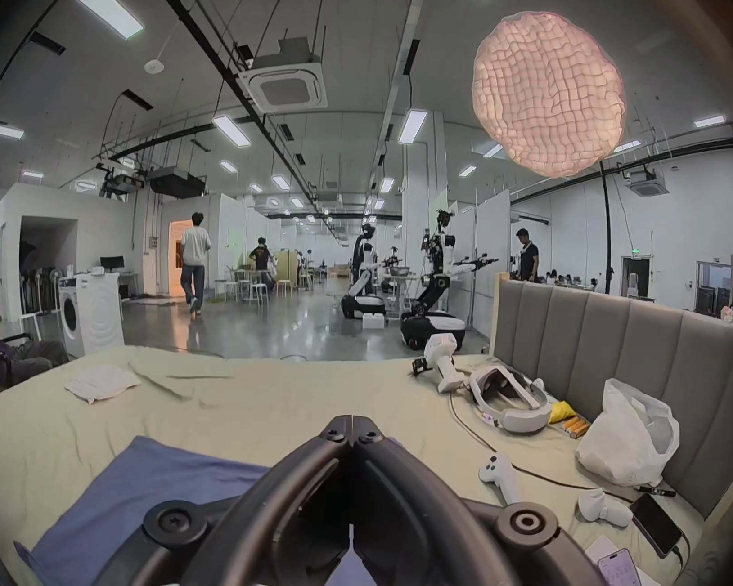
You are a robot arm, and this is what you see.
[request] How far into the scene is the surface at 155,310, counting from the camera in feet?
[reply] Seen from the camera, the surface at 155,310 lies at a depth of 13.4 feet.
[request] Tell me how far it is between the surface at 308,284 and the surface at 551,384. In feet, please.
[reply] The real-world distance between the surface at 308,284 and the surface at 551,384 is approximately 21.3 feet.
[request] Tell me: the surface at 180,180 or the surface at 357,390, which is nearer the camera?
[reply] Looking at the surface at 180,180 and the surface at 357,390, what sits nearer the lens is the surface at 357,390.
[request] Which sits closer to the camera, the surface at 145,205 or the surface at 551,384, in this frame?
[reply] Depth-wise, of the surface at 145,205 and the surface at 551,384, the nearer is the surface at 551,384.
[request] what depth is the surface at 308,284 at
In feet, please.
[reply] In this image, the depth of the surface at 308,284 is roughly 22.2 feet.
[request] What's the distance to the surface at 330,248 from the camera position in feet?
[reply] Seen from the camera, the surface at 330,248 lies at a depth of 23.7 feet.
